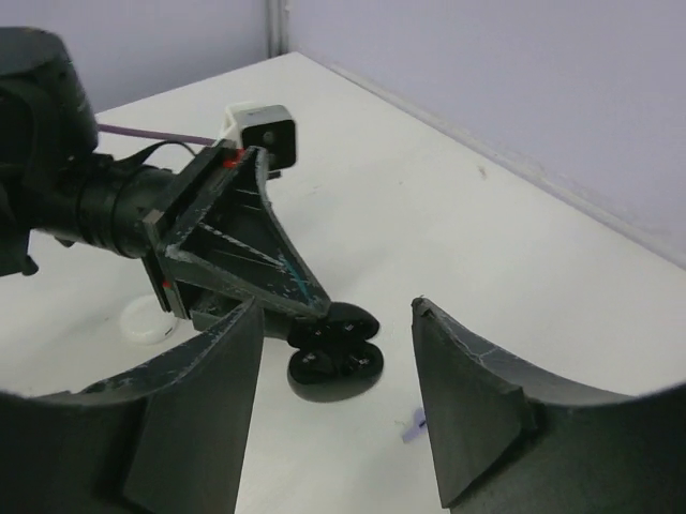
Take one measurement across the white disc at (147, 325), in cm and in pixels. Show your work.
Physical span: about 4.6 cm
Edge pixels: (126, 308), (164, 339)
Span in pixels = sqrt((164 - 126)^2 + (339 - 308)^2) = 49 px
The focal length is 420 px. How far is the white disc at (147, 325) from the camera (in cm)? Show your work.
Distance from the camera = focal length * physical span / span in pixels = 420 * 4.6 / 49 = 39.4 cm
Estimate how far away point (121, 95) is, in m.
0.67
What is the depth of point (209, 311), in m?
0.22
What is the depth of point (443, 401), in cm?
10.5
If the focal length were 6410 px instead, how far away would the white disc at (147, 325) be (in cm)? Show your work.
Distance from the camera = focal length * physical span / span in pixels = 6410 * 4.6 / 49 = 601.8 cm
